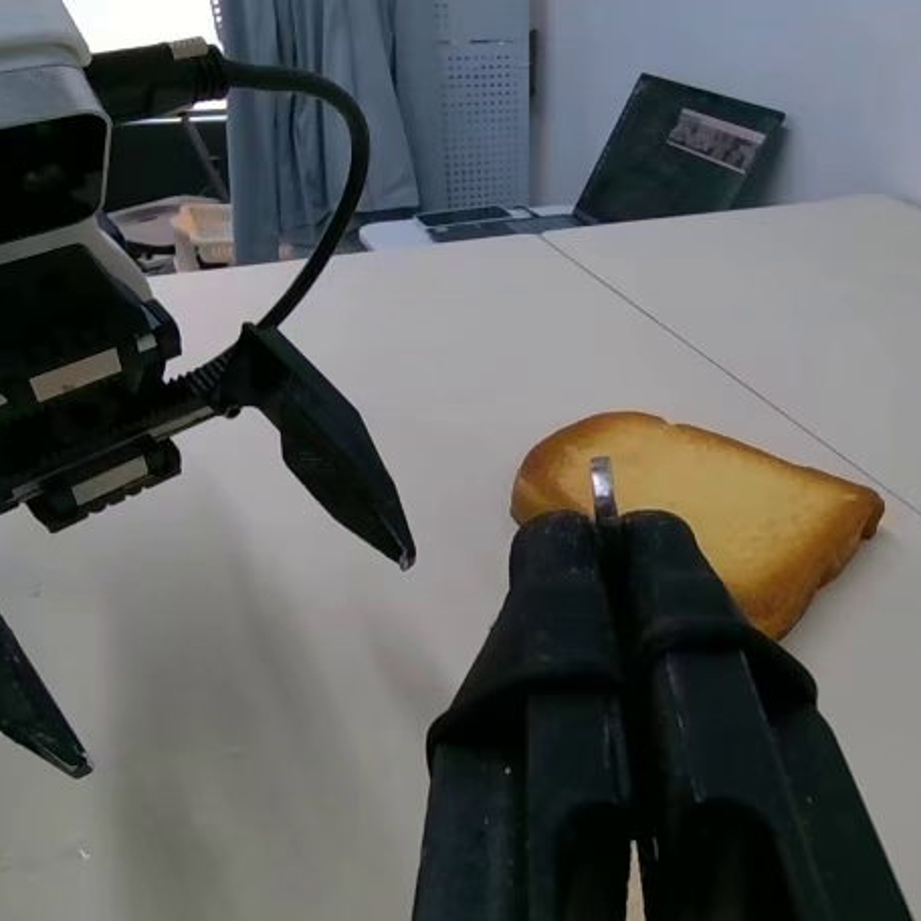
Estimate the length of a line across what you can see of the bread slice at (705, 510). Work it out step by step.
Physical span: about 13.6 cm
Endpoints: (547, 439), (839, 571)
Span in the image = sqrt((839 - 547)^2 + (571 - 439)^2) = 320 px
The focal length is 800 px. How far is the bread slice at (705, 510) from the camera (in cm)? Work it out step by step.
Depth = focal length * physical span / span in the image = 800 * 13.6 / 320 = 34.0 cm
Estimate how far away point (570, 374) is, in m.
0.464
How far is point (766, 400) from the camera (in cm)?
44.5
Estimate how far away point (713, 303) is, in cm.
55.7
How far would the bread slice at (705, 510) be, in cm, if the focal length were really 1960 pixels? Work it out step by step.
Depth = focal length * physical span / span in the image = 1960 * 13.6 / 320 = 83.3 cm
